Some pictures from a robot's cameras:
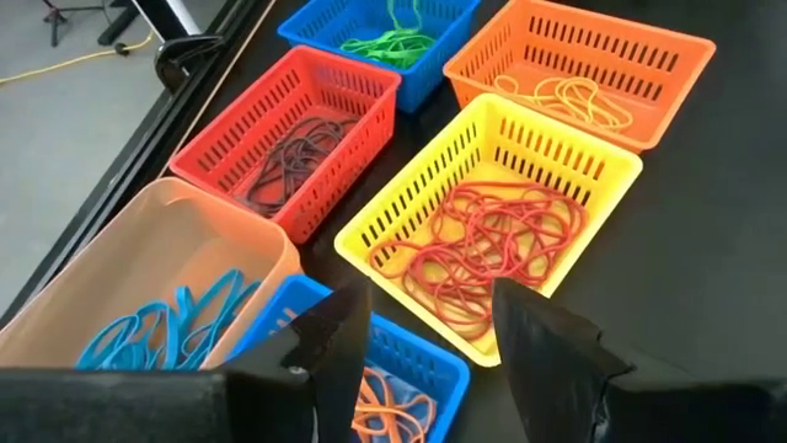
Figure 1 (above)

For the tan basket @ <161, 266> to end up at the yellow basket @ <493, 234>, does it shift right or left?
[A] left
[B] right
[B] right
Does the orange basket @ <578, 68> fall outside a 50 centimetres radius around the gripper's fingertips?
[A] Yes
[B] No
[B] No
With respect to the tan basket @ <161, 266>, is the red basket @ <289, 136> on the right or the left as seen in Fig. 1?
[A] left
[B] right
[B] right
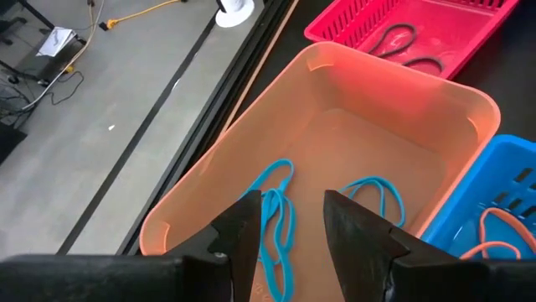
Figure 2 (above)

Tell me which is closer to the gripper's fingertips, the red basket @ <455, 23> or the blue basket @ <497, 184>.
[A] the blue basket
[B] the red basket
[A] the blue basket
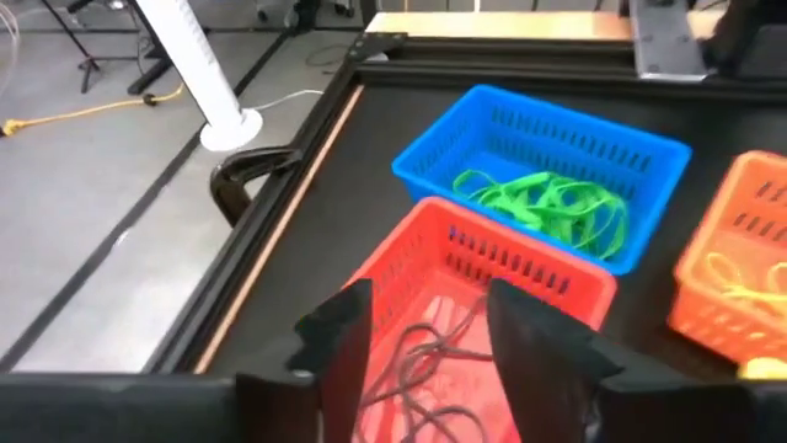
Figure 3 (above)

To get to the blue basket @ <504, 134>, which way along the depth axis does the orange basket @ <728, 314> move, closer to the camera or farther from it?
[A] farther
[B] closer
[A] farther
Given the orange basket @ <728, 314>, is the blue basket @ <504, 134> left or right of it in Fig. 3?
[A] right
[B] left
[B] left
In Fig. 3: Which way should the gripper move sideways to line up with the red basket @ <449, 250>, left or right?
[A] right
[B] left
[A] right
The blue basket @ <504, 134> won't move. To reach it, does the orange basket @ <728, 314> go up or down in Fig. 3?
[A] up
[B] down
[A] up
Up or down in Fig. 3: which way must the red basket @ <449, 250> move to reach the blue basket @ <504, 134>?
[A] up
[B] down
[A] up
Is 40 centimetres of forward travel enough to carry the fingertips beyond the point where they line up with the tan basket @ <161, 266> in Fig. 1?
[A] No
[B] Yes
[B] Yes
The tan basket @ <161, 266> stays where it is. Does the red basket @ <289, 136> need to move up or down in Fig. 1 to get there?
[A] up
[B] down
[B] down
